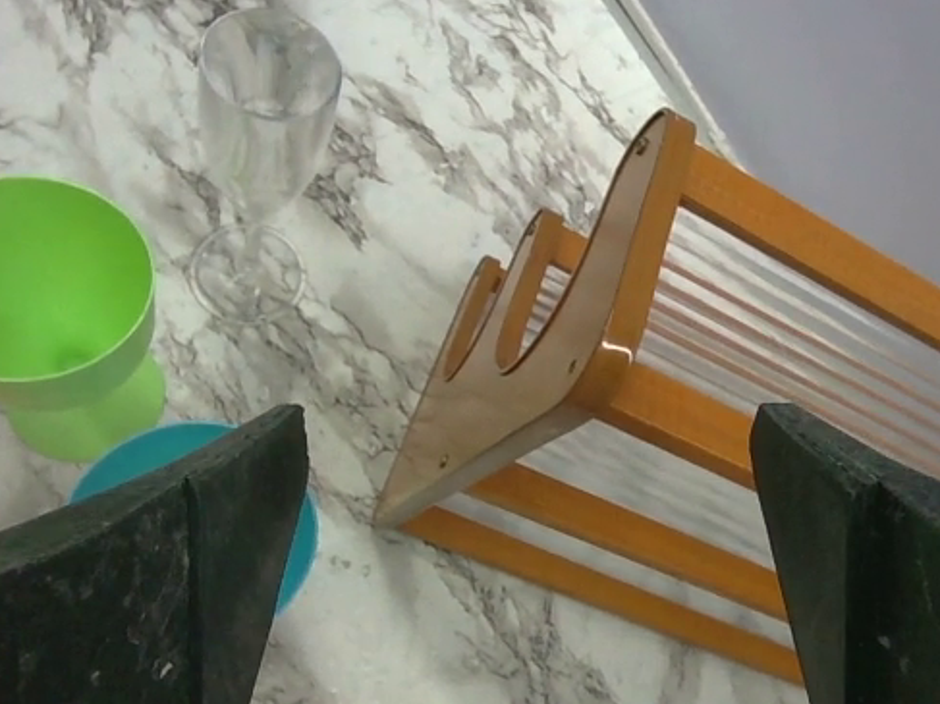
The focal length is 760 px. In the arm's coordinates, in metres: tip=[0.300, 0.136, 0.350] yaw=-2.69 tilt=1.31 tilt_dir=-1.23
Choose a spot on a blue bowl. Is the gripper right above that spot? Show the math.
Blue bowl: at (151, 450)
Going straight down, the gripper lands at: (310, 573)
Gap right in the picture: about -0.079 m
Gap up in the picture: about 0.026 m
Picture right, in the arm's axes = (cos(yaw), sin(yaw)) = (cos(-2.69), sin(-2.69)) = (-0.900, -0.436)
Picture up, in the arm's axes = (-sin(yaw), cos(yaw)) = (0.436, -0.900)
Move = gap right * picture right + gap up * picture up = -0.079 * (-0.900, -0.436) + 0.026 * (0.436, -0.900) = (0.082, 0.011) m
New position = tip + move = (0.300, 0.136) + (0.082, 0.011) = (0.382, 0.147) m
Length of the move = sqrt(0.082^2 + 0.011^2) = 0.083 m
Lined up (within 0.02 m)? 0.083 >= 0.02, so no
